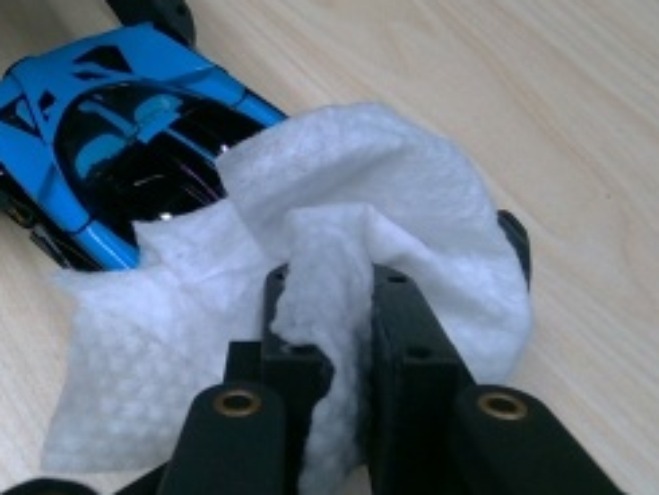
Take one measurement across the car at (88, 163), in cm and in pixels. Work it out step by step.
Physical span: about 6.5 cm
Edges: (32, 229), (189, 48)
Span in pixels = sqrt((189 - 32)^2 + (229 - 48)^2) = 240 px
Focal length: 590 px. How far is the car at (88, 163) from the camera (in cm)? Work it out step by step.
Depth = focal length * physical span / span in pixels = 590 * 6.5 / 240 = 16.0 cm
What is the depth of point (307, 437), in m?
0.076
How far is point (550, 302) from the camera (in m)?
0.155
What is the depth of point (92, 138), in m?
0.145
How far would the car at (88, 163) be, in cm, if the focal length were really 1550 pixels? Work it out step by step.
Depth = focal length * physical span / span in pixels = 1550 * 6.5 / 240 = 42.0 cm
